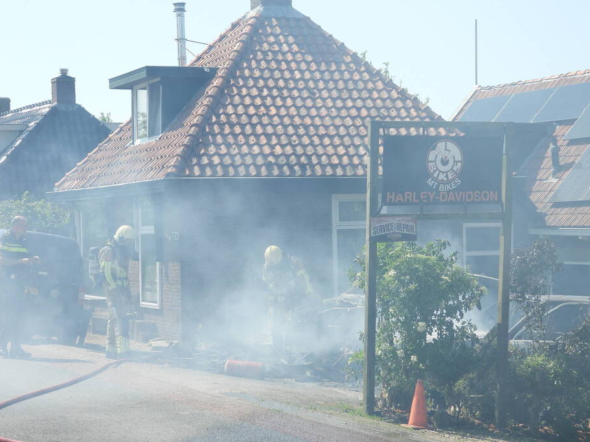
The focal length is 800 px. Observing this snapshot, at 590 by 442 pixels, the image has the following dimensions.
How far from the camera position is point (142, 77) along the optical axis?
16.3m

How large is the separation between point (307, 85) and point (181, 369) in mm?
7160

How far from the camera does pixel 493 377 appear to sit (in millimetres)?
8954

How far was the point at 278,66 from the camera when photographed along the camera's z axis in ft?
55.2

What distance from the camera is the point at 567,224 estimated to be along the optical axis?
53.7 ft

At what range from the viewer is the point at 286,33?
17.7 m

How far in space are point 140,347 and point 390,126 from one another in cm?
692

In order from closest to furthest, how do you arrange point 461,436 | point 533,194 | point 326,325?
point 461,436
point 326,325
point 533,194

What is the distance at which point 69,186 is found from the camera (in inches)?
716

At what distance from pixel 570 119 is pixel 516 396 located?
41.3ft

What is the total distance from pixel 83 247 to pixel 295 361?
8100 mm

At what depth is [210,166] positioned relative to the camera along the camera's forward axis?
14.0 meters

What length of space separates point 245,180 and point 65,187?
6076 millimetres

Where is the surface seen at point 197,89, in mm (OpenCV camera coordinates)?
(-2003, -2711, 16498)

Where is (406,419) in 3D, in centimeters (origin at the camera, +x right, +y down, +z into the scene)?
(127, 226, 907)

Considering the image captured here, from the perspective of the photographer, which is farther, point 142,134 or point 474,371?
point 142,134

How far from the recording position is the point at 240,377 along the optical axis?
11.5m

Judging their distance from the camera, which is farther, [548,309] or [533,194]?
[533,194]

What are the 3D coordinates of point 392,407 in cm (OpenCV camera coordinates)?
(117, 223, 955)

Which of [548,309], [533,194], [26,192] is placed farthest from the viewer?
[26,192]

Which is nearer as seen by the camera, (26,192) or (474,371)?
(474,371)

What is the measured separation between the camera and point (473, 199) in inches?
368

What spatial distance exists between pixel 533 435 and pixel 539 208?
9.91 meters
